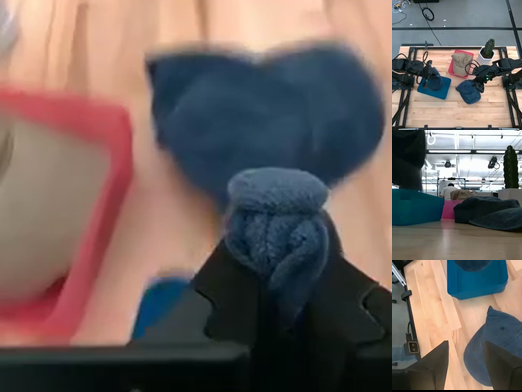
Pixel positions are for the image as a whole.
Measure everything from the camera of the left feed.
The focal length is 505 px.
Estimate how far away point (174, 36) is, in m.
0.551
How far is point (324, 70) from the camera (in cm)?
46.0
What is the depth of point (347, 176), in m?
0.445
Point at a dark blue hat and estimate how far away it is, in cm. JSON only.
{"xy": [266, 115], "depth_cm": 40.3}
